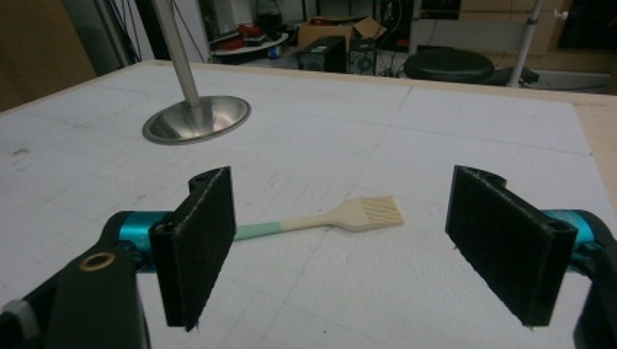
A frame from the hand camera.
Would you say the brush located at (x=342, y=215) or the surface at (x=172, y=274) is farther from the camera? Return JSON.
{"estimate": "brush located at (x=342, y=215)"}

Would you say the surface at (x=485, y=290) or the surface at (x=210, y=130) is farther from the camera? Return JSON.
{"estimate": "surface at (x=210, y=130)"}

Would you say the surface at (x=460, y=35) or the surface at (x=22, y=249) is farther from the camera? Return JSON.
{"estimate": "surface at (x=460, y=35)"}

